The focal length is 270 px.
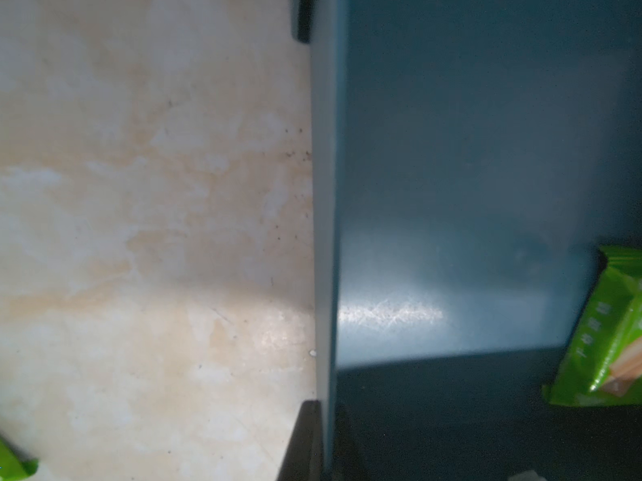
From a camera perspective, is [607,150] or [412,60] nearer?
[412,60]

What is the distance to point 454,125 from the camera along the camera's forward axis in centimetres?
9.9

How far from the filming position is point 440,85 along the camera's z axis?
94 mm

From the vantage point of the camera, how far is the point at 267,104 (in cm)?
9.0

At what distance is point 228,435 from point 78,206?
0.117 m

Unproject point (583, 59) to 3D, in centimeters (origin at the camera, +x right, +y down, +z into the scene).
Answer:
(9.1, -5.9, 9.9)

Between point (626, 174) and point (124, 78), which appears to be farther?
point (626, 174)

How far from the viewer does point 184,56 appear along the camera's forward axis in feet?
0.268

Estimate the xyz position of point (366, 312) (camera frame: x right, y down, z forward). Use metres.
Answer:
(0.019, 0.029, 0.117)

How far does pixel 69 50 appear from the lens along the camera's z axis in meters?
0.076

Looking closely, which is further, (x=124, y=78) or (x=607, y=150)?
(x=607, y=150)

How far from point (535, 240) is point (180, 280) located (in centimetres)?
14.8

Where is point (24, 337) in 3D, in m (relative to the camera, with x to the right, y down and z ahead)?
(-0.115, 0.035, 0.100)

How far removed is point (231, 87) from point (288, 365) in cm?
10.9

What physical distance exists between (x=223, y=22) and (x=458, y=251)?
114 millimetres

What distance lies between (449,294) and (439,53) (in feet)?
0.283

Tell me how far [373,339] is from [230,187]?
85 millimetres

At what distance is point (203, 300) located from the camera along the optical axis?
108 millimetres

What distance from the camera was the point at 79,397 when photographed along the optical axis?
11.2 centimetres

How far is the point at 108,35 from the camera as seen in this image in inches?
3.03

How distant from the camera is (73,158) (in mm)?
85
